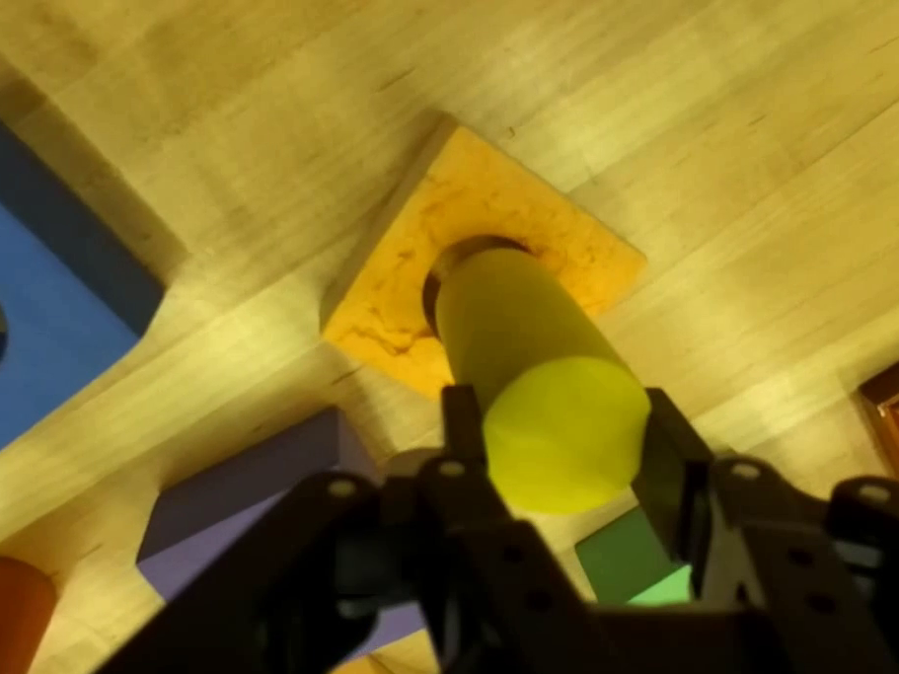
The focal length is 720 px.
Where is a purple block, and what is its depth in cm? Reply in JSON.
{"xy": [262, 484], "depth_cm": 23.3}
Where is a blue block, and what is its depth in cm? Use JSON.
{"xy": [23, 297], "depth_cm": 18.7}
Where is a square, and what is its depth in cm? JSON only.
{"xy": [475, 192], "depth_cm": 20.5}
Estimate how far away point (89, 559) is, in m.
0.27
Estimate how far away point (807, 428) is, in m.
0.28
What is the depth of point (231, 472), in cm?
24.8
